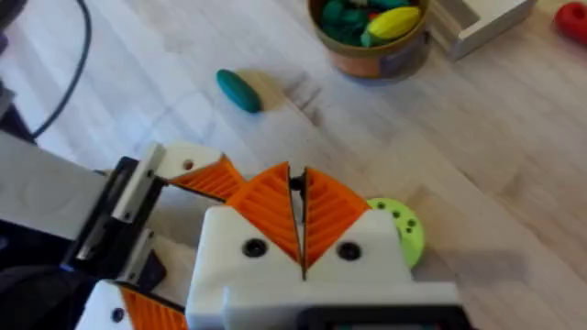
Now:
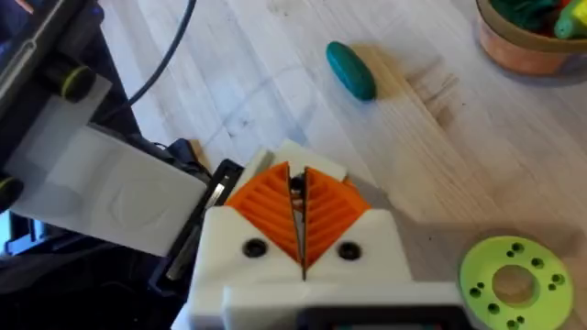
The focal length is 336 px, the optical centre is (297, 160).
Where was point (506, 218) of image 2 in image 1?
[371, 187]
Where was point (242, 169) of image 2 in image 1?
[138, 162]
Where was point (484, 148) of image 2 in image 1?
[348, 137]
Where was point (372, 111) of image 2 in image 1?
[261, 120]
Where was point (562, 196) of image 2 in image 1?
[406, 162]
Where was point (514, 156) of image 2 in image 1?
[369, 139]
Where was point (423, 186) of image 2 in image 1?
hidden
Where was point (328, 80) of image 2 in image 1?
[223, 101]
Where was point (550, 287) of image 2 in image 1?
[408, 230]
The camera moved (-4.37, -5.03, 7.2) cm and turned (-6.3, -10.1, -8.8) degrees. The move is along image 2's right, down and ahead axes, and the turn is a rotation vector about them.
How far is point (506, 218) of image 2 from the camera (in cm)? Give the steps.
In image 1: (371, 187)
Lens distortion: small
Corrected for the turn = (371, 187) rotated by (6.3, 10.1, 8.8) degrees = (433, 167)
Parallax in x = 433 − 506 = -73 px
Pixels from centre = 433 − 297 = 136 px
Depth = (focal length × move right − pixels from centre × move ahead) ÷ parallax = (336 × (-4.37) − 136 × 7.2) ÷ (-73) = (-1468.32 − 979.2) ÷ (-73) = -2447.52 ÷ (-73) = 33.5 cm
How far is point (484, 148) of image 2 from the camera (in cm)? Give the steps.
In image 1: (348, 137)
Lens distortion: small
Corrected for the turn = (348, 137) rotated by (6.3, 10.1, 8.8) degrees = (418, 111)
Parallax in x = 418 − 484 = -66 px
Pixels from centre = 418 − 297 = 121 px
Depth = (focal length × move right − pixels from centre × move ahead) ÷ parallax = (336 × (-4.37) − 121 × 7.2) ÷ (-66) = (-1468.32 − 871.2) ÷ (-66) = -2339.52 ÷ (-66) = 35.4 cm
